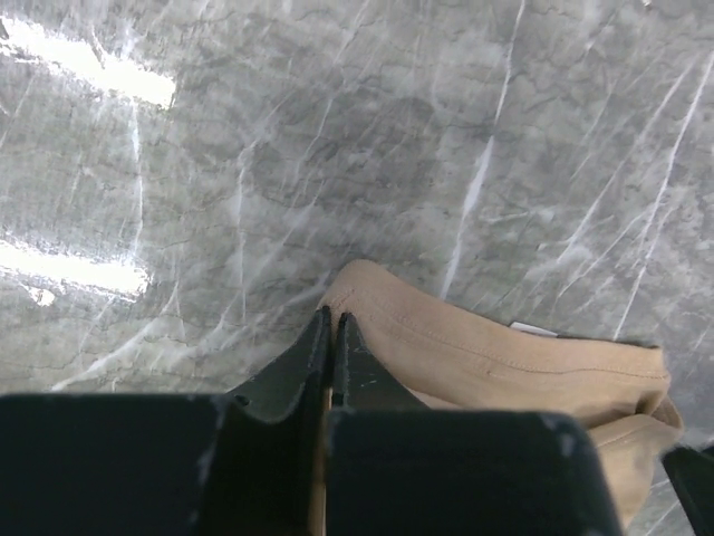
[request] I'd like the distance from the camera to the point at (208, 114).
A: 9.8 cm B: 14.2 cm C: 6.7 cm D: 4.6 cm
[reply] B
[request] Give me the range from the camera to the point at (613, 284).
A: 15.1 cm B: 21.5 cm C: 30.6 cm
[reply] B
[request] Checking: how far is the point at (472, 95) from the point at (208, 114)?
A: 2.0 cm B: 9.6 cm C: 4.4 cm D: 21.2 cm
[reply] B
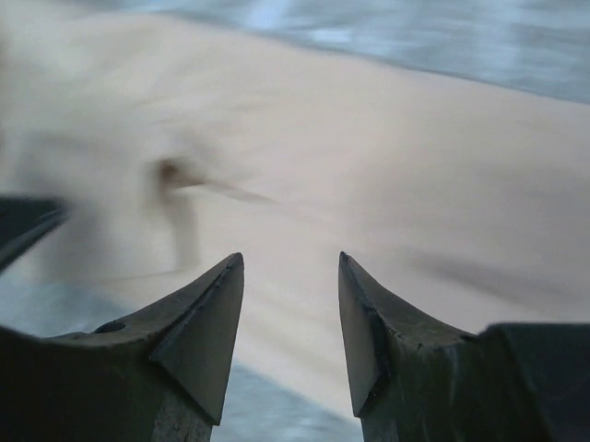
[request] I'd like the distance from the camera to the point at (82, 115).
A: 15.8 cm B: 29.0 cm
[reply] B
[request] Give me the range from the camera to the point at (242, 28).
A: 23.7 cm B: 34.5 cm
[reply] A
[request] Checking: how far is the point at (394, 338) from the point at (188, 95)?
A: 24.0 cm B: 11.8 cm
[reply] A
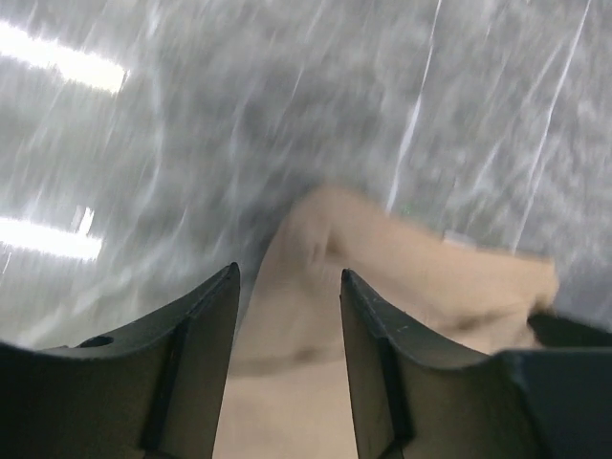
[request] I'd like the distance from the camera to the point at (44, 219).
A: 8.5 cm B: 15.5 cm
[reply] B
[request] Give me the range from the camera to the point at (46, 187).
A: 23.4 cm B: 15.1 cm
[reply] B
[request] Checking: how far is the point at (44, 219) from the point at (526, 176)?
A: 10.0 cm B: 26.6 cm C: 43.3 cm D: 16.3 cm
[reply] B
